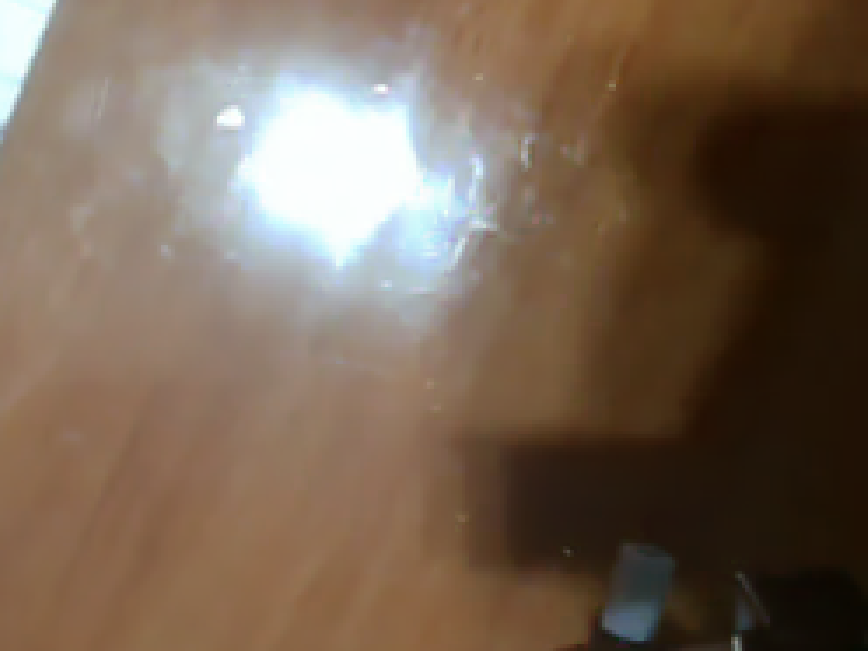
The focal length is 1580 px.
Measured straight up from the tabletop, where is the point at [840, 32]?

It's 0.0 cm up.

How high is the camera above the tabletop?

The camera is at 32.2 cm.

